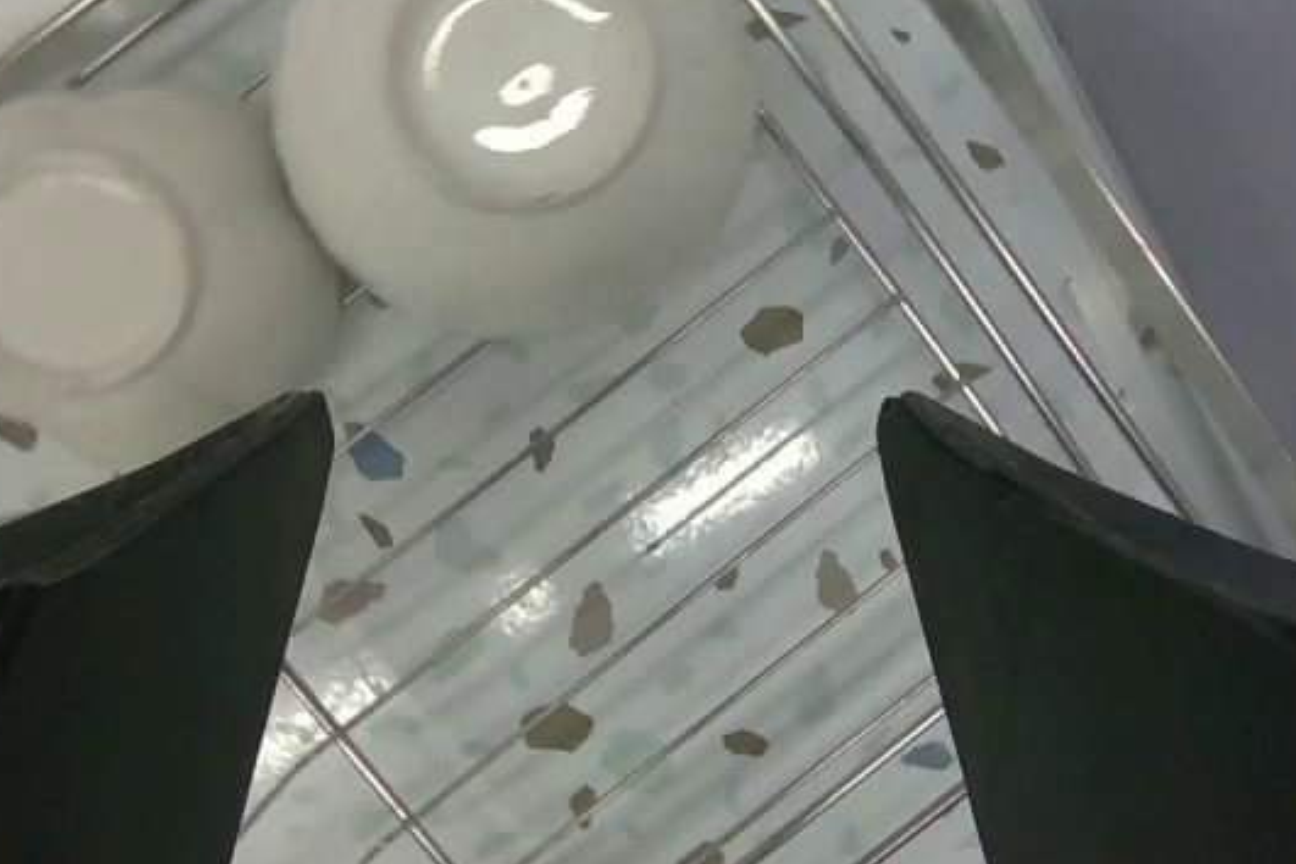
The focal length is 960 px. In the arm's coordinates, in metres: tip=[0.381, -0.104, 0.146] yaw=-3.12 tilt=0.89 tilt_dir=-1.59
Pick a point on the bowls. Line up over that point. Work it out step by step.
Bowls: pixel (511, 93)
Going straight down, the gripper lands at: (580, 367)
Gap right in the image ≈ -0.016 m
Gap up in the image ≈ 0.058 m
Image right, in the arm's axes = (cos(yaw), sin(yaw)) = (cos(-3.12), sin(-3.12)) = (-1.000, -0.022)
Image up, in the arm's axes = (-sin(yaw), cos(yaw)) = (0.022, -1.000)
Move = gap right × image right + gap up × image up = -0.016 × (-1.000, -0.022) + 0.058 × (0.022, -1.000) = (0.017, -0.058) m
Goal = tip + move = (0.381, -0.104) + (0.017, -0.058) = (0.398, -0.162) m
Distance to move = √(0.017² + (-0.058)²) = 0.060 m
Lined up before the move (within 0.02 m)? 0.060 ≥ 0.02, so no
